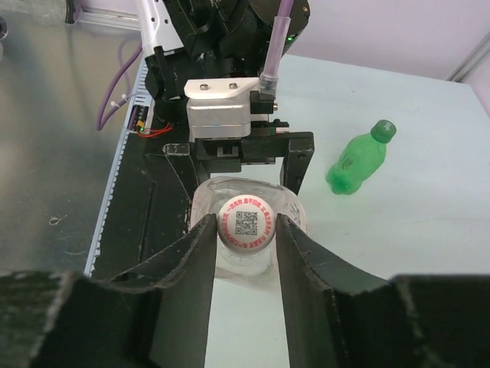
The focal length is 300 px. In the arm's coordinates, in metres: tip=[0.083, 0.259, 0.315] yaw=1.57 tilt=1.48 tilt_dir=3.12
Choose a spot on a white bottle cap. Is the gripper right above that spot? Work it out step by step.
White bottle cap: at (246, 218)
Spot straight below the gripper: (245, 219)
Offset right in the picture ≈ -0.001 m
Offset up in the picture ≈ -0.001 m
Picture right, in the arm's axes = (cos(yaw), sin(yaw)) = (cos(1.57), sin(1.57)) = (0.001, 1.000)
Picture up, in the arm's axes = (-sin(yaw), cos(yaw)) = (-1.000, 0.001)
Move = offset right · picture right + offset up · picture up = -0.001 · (0.001, 1.000) + (-0.001) · (-1.000, 0.001) = (0.001, -0.001) m
New position = tip + move = (0.083, 0.259) + (0.001, -0.001) = (0.084, 0.258) m
Length of the move = √(0.001² + (-0.001)²) = 0.001 m
Lined up (within 0.02 m)? 0.001 < 0.02, so yes
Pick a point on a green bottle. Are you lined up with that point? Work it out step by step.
Green bottle: at (364, 153)
Spot straight below the gripper: (245, 219)
Offset right in the picture ≈ 0.215 m
Offset up in the picture ≈ 0.223 m
Picture right, in the arm's axes = (cos(yaw), sin(yaw)) = (cos(1.57), sin(1.57)) = (0.001, 1.000)
Picture up, in the arm's axes = (-sin(yaw), cos(yaw)) = (-1.000, 0.001)
Move = offset right · picture right + offset up · picture up = 0.215 · (0.001, 1.000) + 0.223 · (-1.000, 0.001) = (-0.223, 0.215) m
New position = tip + move = (0.083, 0.259) + (-0.223, 0.215) = (-0.140, 0.474) m
Length of the move = √((-0.223)² + 0.215²) = 0.310 m
Lined up (within 0.02 m)? 0.310 ≥ 0.02, so no
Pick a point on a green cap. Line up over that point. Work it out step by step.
Green cap: at (383, 130)
Spot straight below the gripper: (245, 219)
Offset right in the picture ≈ 0.222 m
Offset up in the picture ≈ 0.230 m
Picture right, in the arm's axes = (cos(yaw), sin(yaw)) = (cos(1.57), sin(1.57)) = (0.001, 1.000)
Picture up, in the arm's axes = (-sin(yaw), cos(yaw)) = (-1.000, 0.001)
Move = offset right · picture right + offset up · picture up = 0.222 · (0.001, 1.000) + 0.230 · (-1.000, 0.001) = (-0.230, 0.222) m
New position = tip + move = (0.083, 0.259) + (-0.230, 0.222) = (-0.147, 0.481) m
Length of the move = √((-0.230)² + 0.222²) = 0.320 m
Lined up already (within 0.02 m)? 0.320 ≥ 0.02, so no
